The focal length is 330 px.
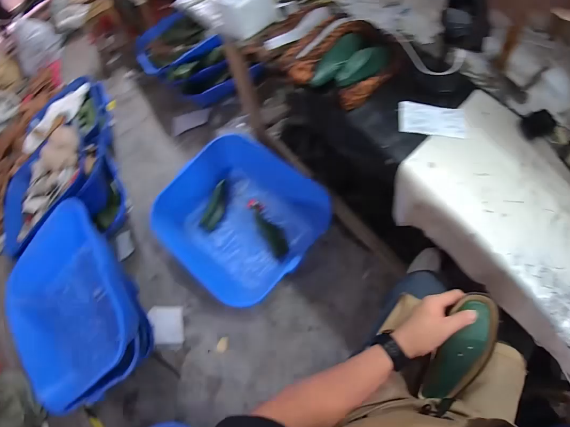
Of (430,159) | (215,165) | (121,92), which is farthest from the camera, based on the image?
(121,92)

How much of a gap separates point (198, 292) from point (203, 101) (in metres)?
0.847

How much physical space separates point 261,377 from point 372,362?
0.817m

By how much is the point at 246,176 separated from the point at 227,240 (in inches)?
10.55

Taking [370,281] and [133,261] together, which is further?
[133,261]

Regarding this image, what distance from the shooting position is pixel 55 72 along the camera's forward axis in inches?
72.52

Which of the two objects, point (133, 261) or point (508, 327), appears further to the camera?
point (133, 261)

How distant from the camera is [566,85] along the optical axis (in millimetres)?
487

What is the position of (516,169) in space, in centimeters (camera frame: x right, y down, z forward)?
(42.4, -8.3, 49.2)

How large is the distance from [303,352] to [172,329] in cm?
52.6

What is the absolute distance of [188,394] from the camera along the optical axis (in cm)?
107.6

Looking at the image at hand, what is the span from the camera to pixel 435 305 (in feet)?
1.386

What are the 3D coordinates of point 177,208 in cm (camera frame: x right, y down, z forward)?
(-44.6, -2.0, 131.1)

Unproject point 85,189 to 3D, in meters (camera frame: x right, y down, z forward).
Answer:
(-0.706, -0.084, 1.002)

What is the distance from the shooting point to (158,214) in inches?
51.79

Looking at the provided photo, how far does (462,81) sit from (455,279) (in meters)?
0.516

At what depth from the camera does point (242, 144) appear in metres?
1.300

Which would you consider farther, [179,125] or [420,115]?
[179,125]

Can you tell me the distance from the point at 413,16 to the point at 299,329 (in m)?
1.060

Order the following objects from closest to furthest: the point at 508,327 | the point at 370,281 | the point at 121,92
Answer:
the point at 508,327
the point at 370,281
the point at 121,92

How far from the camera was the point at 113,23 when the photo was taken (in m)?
1.699

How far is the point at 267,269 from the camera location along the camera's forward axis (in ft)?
3.911

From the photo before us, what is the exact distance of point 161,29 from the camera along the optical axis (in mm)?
1460
